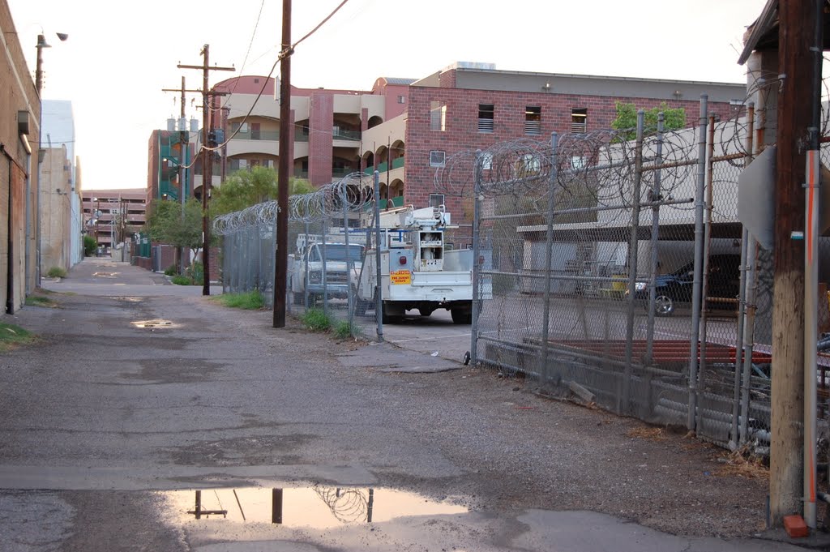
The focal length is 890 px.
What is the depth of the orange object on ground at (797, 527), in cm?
531.6
